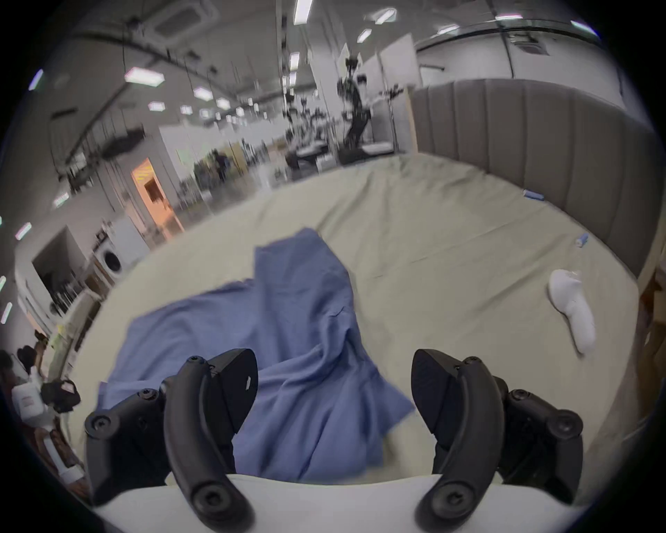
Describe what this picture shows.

A gripper with black fingers is held over a bed with a pale sheet, where a crumpled blue cloth and a white handheld object lie, with a large bright workspace in the background.

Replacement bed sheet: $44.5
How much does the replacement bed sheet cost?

It costs $44.5.

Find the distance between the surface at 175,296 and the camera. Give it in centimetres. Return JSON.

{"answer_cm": 38.6}

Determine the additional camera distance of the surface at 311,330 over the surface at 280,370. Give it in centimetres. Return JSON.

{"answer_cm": 3.5}

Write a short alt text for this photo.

A wide-angle view past gripper fingers of blue fabric on a bed in a big indoor space.

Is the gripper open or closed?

The gripper is open, with a wide gap between its black fingers.

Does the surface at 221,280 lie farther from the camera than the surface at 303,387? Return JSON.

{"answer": true}

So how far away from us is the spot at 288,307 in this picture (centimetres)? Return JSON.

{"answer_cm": 28.3}

